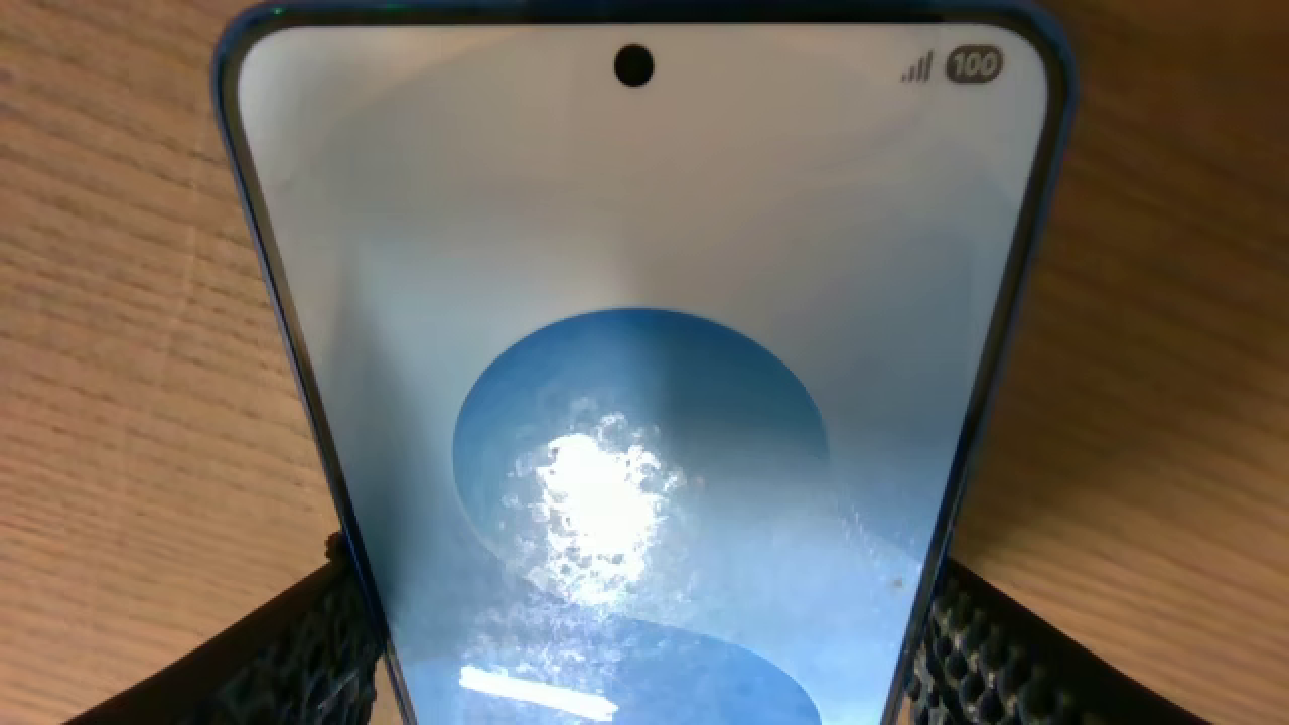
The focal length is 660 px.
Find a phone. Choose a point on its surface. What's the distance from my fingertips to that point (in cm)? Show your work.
Where the fingertips would meet: at (642, 595), depth ~ 9.5 cm
Phone: at (647, 222), depth ~ 6.5 cm
Forward = object depth - fingertip depth = 6.5 - 9.5 = -3.0 cm
Right of the fingertips ~ 0.1 cm
Down from the fingertips ~ -4.8 cm
Straight-line distance = sqrt(forward**2 + right**2 + down**2) = sqrt((-3.0)**2 + 0.1**2 + (-4.8)**2) = 5.7 cm
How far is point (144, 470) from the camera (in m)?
0.097
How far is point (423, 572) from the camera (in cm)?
8.7
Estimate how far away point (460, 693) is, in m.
0.099
